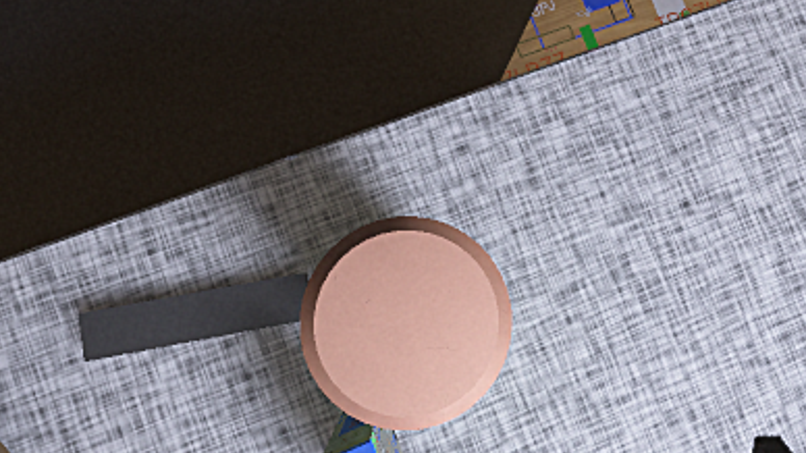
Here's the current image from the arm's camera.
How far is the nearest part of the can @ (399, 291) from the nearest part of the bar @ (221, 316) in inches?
0.6 inches.

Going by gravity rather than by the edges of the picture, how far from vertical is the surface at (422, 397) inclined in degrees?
90°.

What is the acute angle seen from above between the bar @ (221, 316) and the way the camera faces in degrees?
84°.

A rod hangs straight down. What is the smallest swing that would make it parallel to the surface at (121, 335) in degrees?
90°.

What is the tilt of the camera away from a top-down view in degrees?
5°.

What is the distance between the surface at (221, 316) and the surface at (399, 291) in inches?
5.8 inches.

